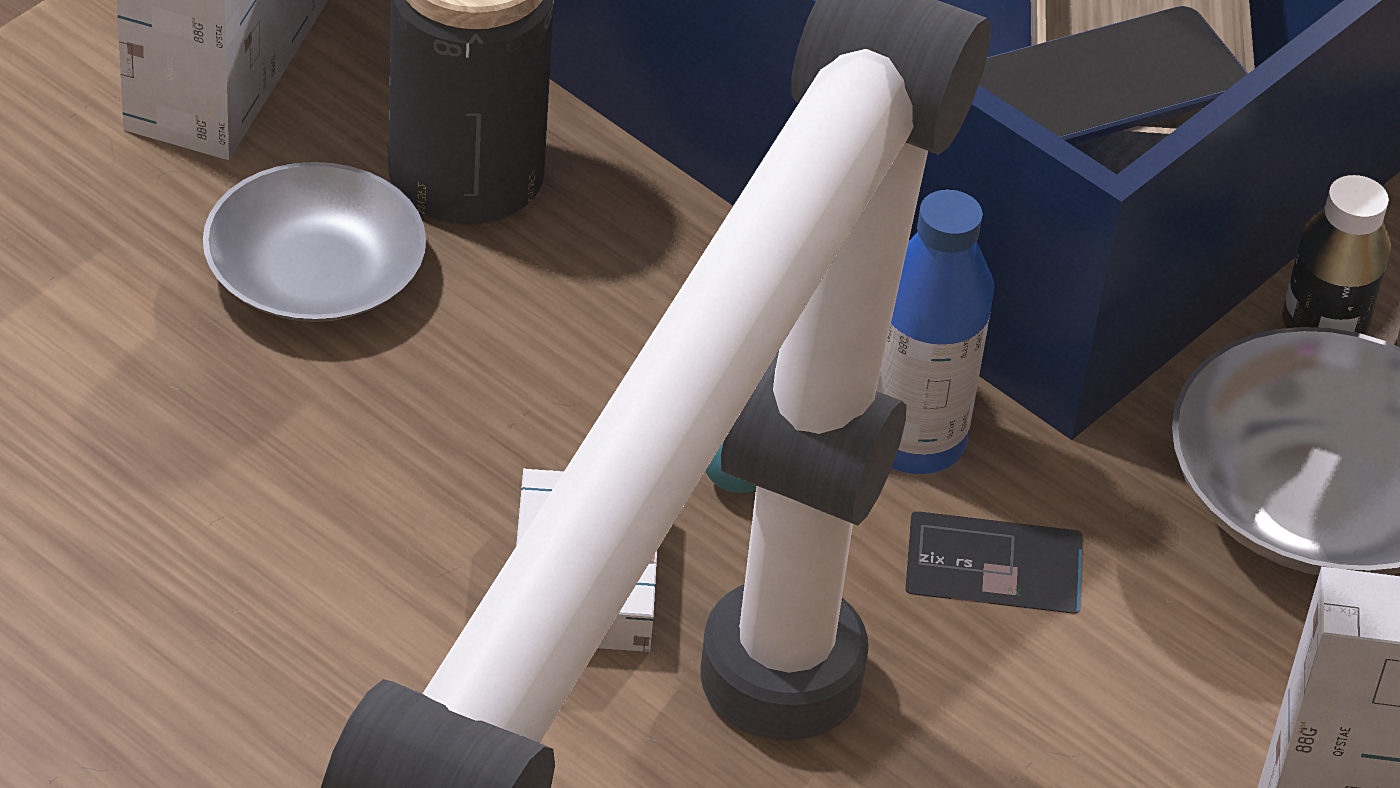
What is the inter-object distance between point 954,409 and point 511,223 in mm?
280

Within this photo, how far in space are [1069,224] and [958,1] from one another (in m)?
0.34

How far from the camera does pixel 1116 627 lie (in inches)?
74.36

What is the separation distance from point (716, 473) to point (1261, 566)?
275mm

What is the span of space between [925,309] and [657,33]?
26.3cm

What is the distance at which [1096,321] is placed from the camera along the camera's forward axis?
1.91 m

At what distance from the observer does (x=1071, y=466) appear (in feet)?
6.43

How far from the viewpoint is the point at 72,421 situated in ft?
6.34

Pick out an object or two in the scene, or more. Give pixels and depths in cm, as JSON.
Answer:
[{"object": "phone", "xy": [1116, 74], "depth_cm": 208.4}, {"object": "bottle", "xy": [1340, 260], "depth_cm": 196.4}]

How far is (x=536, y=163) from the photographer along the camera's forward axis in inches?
80.27

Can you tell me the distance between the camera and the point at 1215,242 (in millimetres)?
1972

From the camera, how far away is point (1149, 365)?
2.00m

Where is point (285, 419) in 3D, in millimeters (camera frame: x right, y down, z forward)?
(-209, 13, 1944)

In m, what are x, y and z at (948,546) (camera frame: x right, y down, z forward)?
(0.123, 0.076, 1.916)

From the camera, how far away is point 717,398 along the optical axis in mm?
1470

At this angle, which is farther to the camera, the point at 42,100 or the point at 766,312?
the point at 42,100

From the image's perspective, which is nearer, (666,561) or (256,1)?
(666,561)

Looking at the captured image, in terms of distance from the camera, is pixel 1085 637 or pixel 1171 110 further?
pixel 1171 110
